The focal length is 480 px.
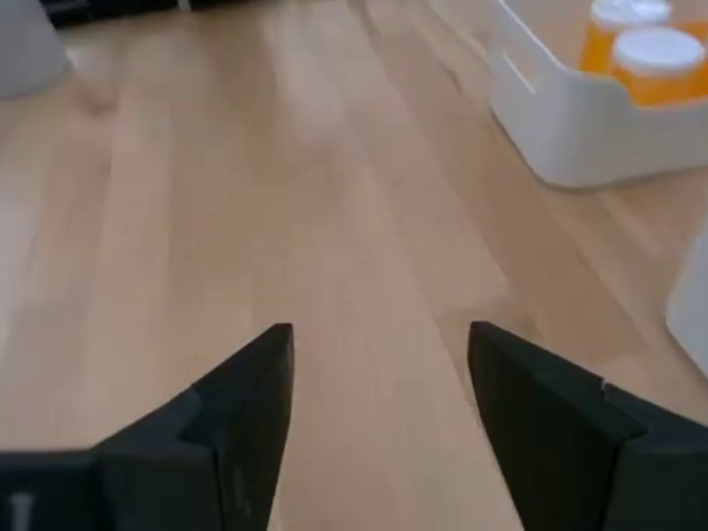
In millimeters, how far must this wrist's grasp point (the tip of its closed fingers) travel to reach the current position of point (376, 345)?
141

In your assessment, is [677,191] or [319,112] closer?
[677,191]

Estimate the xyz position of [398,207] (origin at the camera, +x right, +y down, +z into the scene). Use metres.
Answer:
(0.030, -0.038, 0.317)

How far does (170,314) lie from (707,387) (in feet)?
0.902

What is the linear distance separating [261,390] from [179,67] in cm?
46.8

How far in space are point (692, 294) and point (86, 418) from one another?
29.3cm

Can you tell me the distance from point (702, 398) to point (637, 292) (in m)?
0.062

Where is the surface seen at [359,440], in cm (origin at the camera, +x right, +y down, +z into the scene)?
(0.2, 8.0, 21.7)

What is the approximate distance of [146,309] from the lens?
0.276 meters

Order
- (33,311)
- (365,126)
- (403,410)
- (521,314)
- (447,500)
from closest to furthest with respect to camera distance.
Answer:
(447,500) → (403,410) → (521,314) → (33,311) → (365,126)

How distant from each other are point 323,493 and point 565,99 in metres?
0.238

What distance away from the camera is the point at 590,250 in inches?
11.01

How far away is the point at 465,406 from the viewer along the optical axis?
0.224 m

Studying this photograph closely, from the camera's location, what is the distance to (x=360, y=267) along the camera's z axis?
0.285 metres

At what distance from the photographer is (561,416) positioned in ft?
0.243

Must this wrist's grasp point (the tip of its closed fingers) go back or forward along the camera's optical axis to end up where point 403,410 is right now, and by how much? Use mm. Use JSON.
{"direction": "forward", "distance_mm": 116}

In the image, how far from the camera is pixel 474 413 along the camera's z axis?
22.1cm

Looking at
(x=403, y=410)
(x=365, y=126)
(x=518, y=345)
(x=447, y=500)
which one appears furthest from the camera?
(x=365, y=126)

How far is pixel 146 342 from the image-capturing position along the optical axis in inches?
10.25

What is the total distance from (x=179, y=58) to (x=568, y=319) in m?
0.434

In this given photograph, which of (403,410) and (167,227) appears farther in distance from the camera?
(167,227)

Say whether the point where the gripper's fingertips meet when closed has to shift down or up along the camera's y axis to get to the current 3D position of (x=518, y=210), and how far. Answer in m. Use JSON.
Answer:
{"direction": "up", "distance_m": 0.054}

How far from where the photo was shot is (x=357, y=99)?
0.403 meters

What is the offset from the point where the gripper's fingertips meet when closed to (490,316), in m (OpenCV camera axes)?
(0.063, 0.008, 0.146)

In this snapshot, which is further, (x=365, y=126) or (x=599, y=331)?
(x=365, y=126)

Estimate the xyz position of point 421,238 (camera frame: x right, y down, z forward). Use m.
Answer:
(0.041, -0.017, 0.296)

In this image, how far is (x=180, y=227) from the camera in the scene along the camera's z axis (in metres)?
0.319
